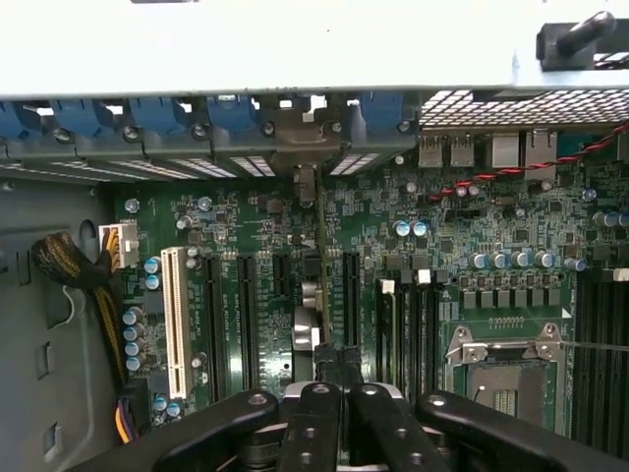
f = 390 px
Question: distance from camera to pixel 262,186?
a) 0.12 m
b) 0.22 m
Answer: b)

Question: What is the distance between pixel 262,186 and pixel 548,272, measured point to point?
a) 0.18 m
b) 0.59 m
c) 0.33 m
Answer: a)

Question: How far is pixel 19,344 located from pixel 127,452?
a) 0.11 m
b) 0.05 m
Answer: a)

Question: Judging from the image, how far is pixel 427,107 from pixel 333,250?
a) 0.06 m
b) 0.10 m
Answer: b)

